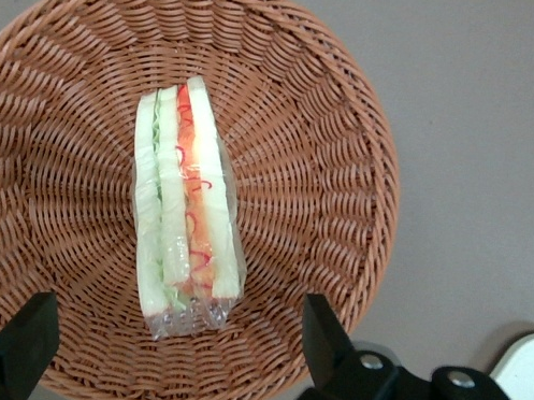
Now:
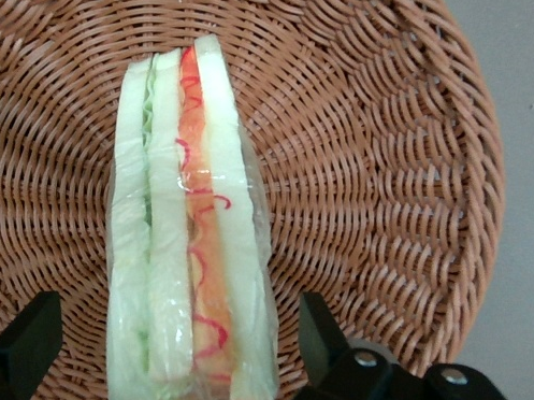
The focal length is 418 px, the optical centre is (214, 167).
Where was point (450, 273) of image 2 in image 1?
[367, 238]
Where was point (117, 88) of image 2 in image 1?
[132, 113]
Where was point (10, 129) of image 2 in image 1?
[53, 143]
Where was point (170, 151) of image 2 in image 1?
[172, 153]
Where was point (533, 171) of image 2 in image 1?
[437, 170]
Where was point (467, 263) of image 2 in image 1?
[376, 230]
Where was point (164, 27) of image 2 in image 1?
[165, 70]
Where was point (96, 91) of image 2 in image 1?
[117, 116]
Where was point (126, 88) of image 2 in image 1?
[140, 113]
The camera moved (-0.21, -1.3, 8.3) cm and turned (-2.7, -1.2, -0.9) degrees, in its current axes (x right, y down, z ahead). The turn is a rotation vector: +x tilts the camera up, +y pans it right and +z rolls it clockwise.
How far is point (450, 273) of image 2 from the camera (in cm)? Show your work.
In image 1: (367, 238)
Lens distortion: small
Corrected for the turn = (367, 238) rotated by (2.7, 1.2, 0.9) degrees = (375, 221)
Parallax in x = 375 − 450 = -75 px
Pixels from centre = 375 − 214 = 161 px
Depth = (focal length × move right − pixels from centre × move ahead) / parallax = (418 × (-0.21) − 161 × 8.3) / (-75) = (-87.78 − 1336.3) / (-75) = -1424.08 / (-75) = 19.0 cm
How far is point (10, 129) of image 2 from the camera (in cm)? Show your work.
In image 1: (53, 143)
Lens distortion: small
Corrected for the turn = (53, 143) rotated by (2.7, 1.2, 0.9) degrees = (63, 121)
Parallax in x = 63 − 10 = 53 px
Pixels from centre = 63 − 214 = -151 px
Depth = (focal length × move right − pixels from centre × move ahead) / parallax = (418 × (-0.21) − (-151) × 8.3) / 53 = (-87.78 − (-1253.3)) / 53 = 1165.52 / 53 = 22.0 cm
